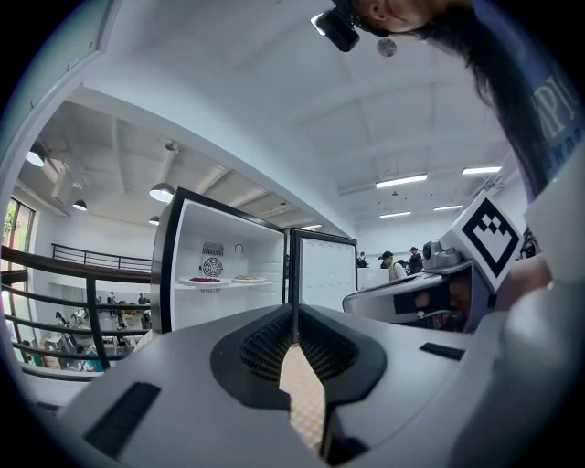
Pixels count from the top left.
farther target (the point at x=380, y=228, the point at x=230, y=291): point at x=380, y=228
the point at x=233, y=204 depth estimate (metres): 4.63
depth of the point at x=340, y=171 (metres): 3.60
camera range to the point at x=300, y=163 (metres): 2.51
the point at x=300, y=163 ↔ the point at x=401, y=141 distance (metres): 2.41
